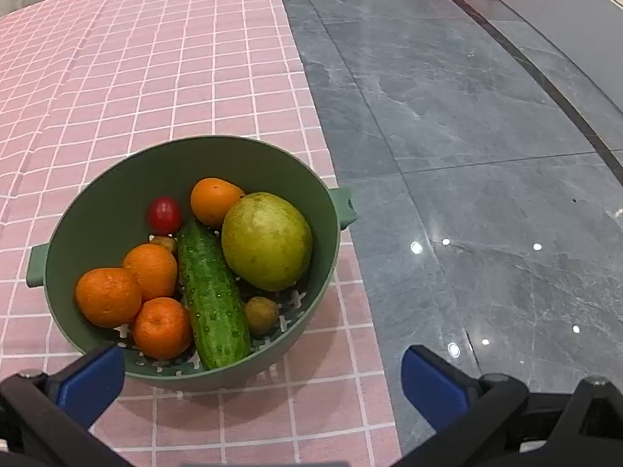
> If the green handle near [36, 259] were turned to face toward the red fruit near [163, 212], which way would it face in the image, right or left?
a: left
b: right
b
> Suppose something hits the cucumber on the side next to the green handle. Does the cucumber move left or right in the image?
a: right
b: left
a
> Which side of the cucumber do I nudge, right or left, so it ends up closer to the middle of the image?
a: right
b: left
b
> If this image were displayed mirrored, would the red fruit near [163, 212] show up on the right or left half?
a: left
b: right
b
